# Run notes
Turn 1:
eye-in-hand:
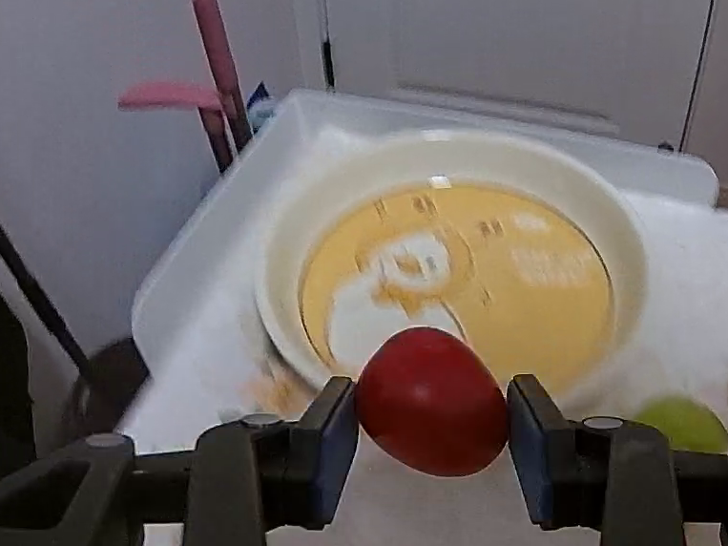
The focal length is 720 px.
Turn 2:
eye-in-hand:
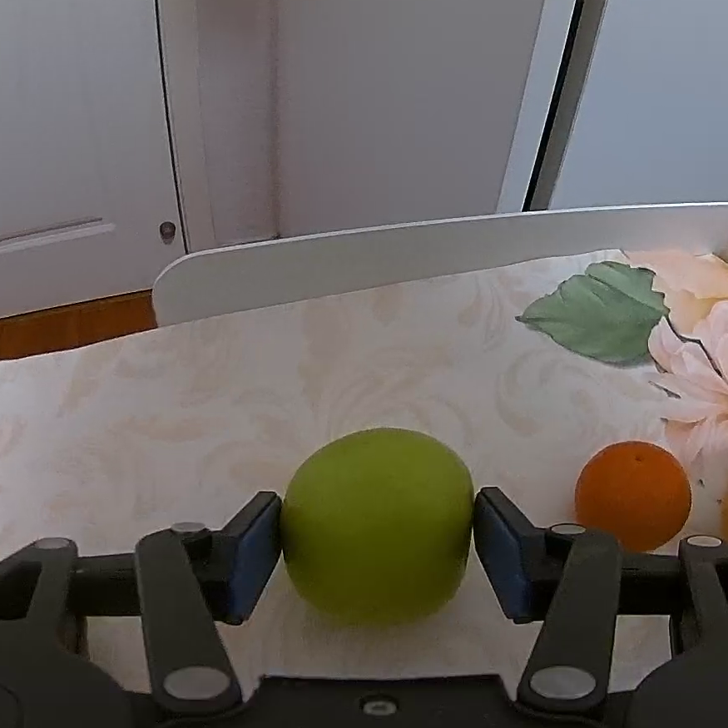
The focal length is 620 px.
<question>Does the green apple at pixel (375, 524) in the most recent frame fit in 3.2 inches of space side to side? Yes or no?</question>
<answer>Yes</answer>
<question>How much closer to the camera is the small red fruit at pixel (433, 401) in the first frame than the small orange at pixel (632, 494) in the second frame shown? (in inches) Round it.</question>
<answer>1</answer>
